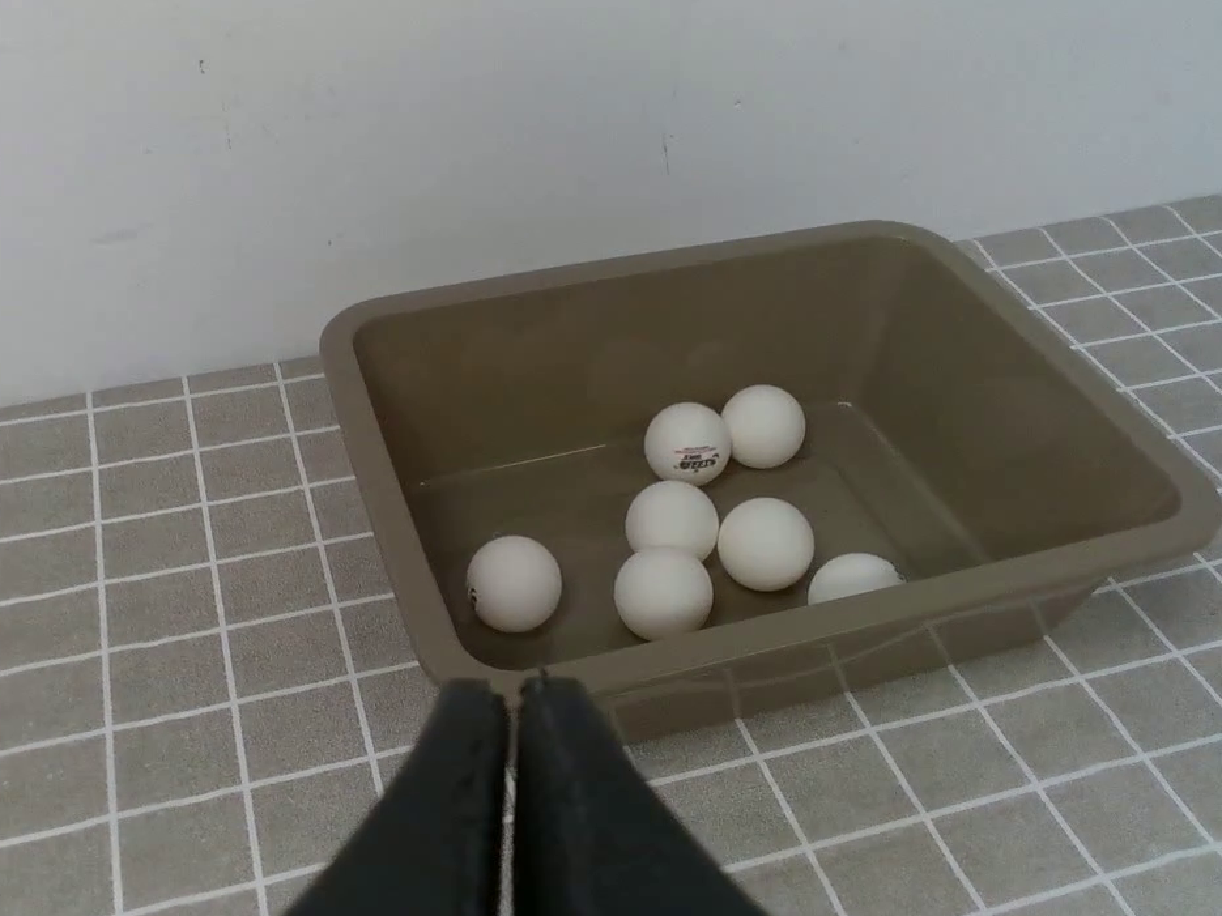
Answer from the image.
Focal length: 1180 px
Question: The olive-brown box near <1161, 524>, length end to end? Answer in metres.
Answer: 0.299 meters

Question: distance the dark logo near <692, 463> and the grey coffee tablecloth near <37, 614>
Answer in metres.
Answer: 0.295 meters

